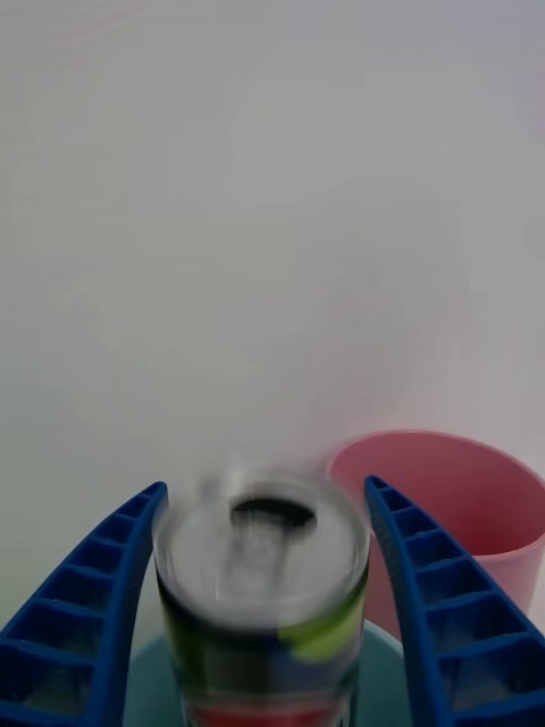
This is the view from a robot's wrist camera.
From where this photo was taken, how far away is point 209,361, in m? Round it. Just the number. 0.31
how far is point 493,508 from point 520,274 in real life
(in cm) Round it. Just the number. 23
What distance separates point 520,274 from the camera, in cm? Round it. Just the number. 44
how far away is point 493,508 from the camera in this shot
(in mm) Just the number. 379
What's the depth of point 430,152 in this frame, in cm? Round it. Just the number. 34
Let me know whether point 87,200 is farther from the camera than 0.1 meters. yes
